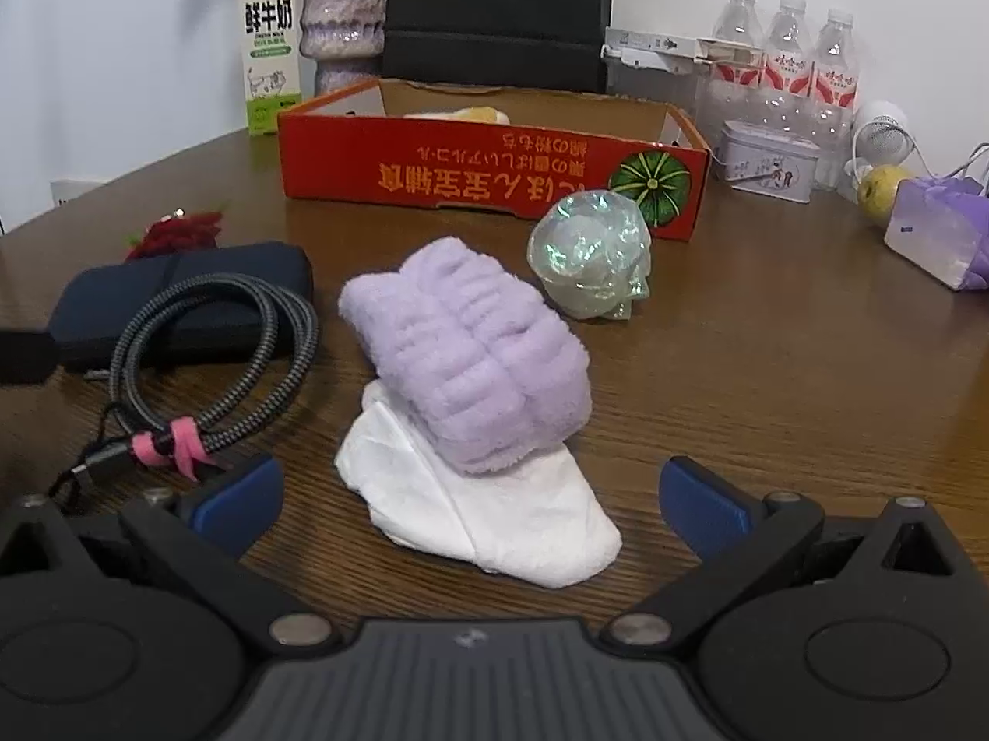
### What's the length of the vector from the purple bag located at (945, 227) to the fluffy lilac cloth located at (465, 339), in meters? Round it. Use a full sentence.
Between the purple bag located at (945, 227) and the fluffy lilac cloth located at (465, 339), the distance is 0.46 meters.

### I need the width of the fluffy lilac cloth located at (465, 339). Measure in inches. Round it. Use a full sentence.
The fluffy lilac cloth located at (465, 339) has a width of 2 inches.

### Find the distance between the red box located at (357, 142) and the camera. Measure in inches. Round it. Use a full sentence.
The depth of the red box located at (357, 142) is 16 inches.

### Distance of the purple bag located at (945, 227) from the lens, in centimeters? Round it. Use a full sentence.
The depth of the purple bag located at (945, 227) is 37 centimeters.

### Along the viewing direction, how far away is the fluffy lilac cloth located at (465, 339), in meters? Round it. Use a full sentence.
The z-distance from the camera to the fluffy lilac cloth located at (465, 339) is 0.18 meters.

